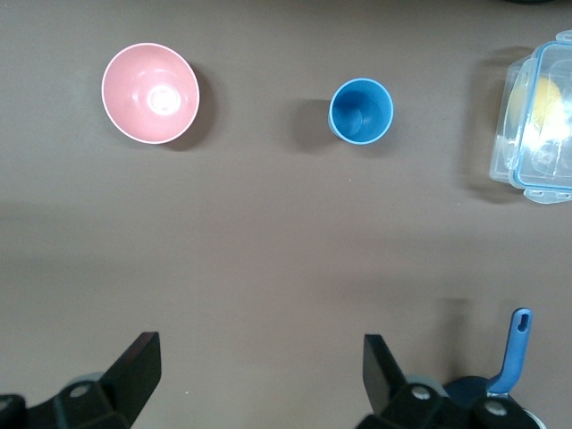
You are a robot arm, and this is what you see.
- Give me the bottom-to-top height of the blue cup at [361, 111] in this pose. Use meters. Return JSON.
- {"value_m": 0.097}
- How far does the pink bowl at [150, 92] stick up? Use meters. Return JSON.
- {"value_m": 0.050}
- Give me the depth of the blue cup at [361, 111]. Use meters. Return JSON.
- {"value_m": 0.538}
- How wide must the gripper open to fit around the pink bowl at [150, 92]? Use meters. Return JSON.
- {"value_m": 0.134}
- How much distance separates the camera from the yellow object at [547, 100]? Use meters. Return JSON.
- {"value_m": 0.518}
